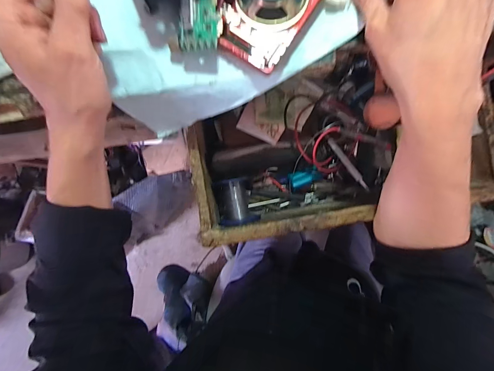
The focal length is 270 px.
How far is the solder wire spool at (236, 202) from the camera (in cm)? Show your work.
Endpoints: (231, 178), (241, 225)
True span ≈ 7.5 cm
Span in the image = √((241 - 231)² + (225 - 178)²) = 48 px
Depth = focal length × true span / span in the image = 270 × 7.5 / 48 = 42.2 cm
